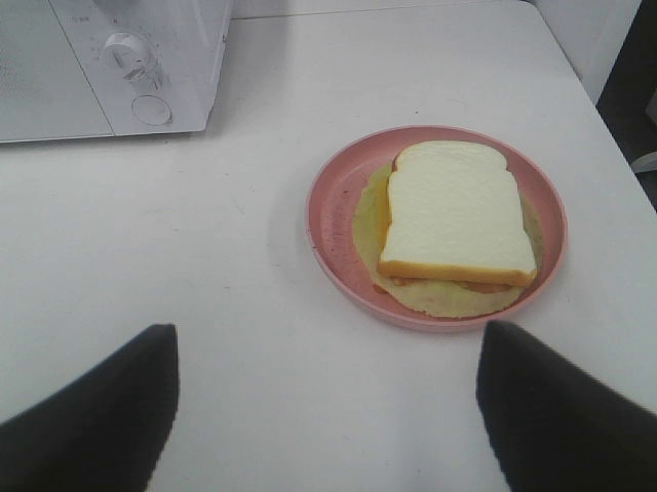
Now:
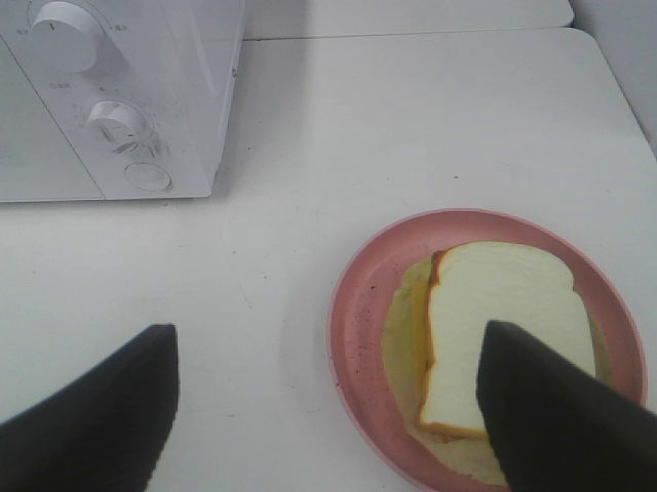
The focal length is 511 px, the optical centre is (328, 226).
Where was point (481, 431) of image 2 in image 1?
[430, 265]
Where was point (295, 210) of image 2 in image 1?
[278, 142]
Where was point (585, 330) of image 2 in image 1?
[515, 196]
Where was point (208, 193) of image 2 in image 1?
[203, 126]
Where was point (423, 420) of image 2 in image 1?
[382, 259]
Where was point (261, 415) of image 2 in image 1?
[252, 286]
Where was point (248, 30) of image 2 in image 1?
[236, 11]
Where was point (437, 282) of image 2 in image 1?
[395, 169]
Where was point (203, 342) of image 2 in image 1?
[202, 238]
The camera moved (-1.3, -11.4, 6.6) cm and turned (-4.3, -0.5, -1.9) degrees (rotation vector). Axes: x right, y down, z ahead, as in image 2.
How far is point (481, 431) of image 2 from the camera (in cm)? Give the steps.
In image 1: (430, 265)
Lens distortion: small
With the camera's turn undone = (430, 265) rotated by (4.3, 0.5, 1.9) degrees = (434, 230)
Parallax in y = 230 - 431 = -201 px
Pixels from centre = 230 - 226 = 4 px
Depth = (focal length * move down - pixels from centre * move ahead) / parallax = (511 * (-11.4) - 4 * 6.6) / (-201) = (-5825.4 - 26.4) / (-201) = -5851.8 / (-201) = 29.1 cm
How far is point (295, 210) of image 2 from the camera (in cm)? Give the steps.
In image 1: (278, 142)
Lens distortion: small
With the camera's turn undone = (278, 142) rotated by (4.3, 0.5, 1.9) degrees = (285, 101)
Parallax in y = 101 - 210 = -109 px
Pixels from centre = 101 - 226 = -125 px
Depth = (focal length * move down - pixels from centre * move ahead) / parallax = (511 * (-11.4) - (-125) * 6.6) / (-109) = (-5825.4 - (-825)) / (-109) = -5000.4 / (-109) = 45.9 cm
